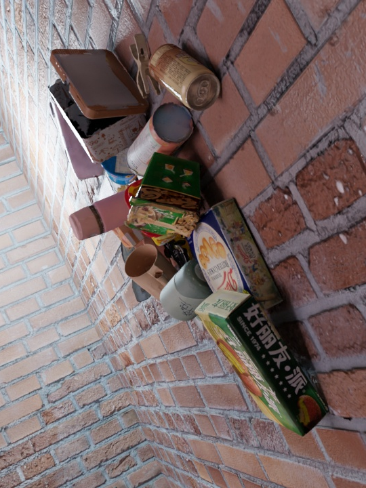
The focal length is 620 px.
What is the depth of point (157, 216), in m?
1.093
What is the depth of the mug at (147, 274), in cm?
130.9
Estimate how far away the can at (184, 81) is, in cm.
88.7
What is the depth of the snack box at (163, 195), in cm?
103.1
